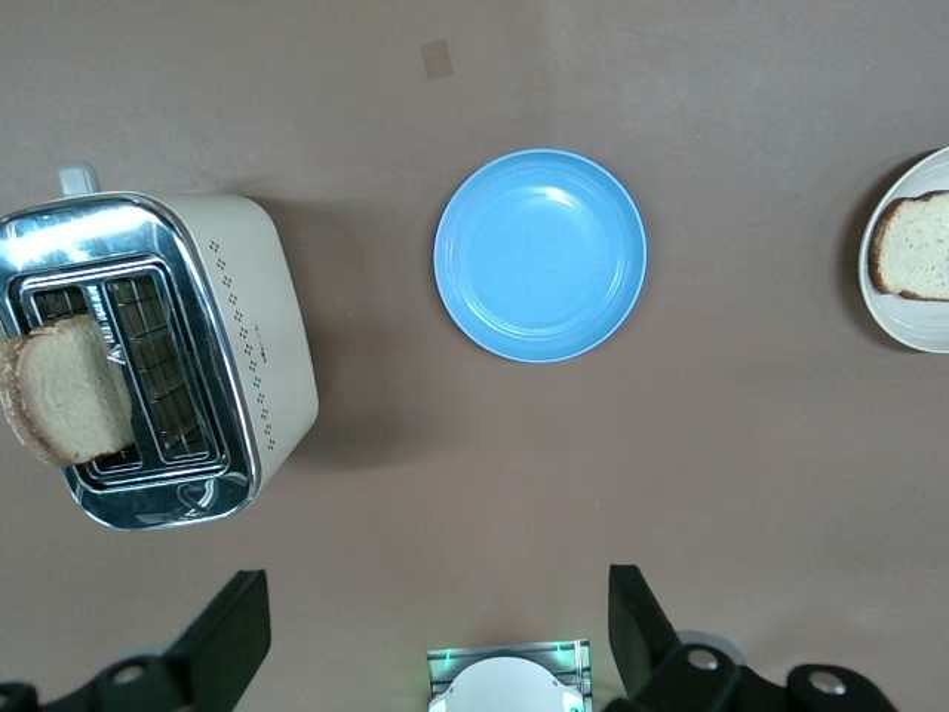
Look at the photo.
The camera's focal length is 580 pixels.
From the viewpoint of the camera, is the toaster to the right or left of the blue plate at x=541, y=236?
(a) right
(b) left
b
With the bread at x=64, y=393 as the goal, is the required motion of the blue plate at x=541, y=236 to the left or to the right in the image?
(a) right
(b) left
b
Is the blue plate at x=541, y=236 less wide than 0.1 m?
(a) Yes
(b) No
b
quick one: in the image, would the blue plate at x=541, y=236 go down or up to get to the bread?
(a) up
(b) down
b
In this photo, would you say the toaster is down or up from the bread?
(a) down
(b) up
b
